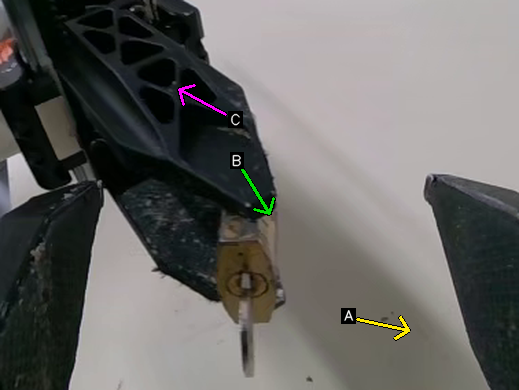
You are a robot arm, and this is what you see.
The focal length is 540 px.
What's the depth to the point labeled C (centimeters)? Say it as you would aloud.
Eleven centimetres.
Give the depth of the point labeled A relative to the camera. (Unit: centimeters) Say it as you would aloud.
Twenty centimetres.
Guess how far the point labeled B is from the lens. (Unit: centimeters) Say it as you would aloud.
Ten centimetres.
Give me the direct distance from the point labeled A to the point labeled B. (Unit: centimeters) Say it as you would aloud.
Twelve centimetres.
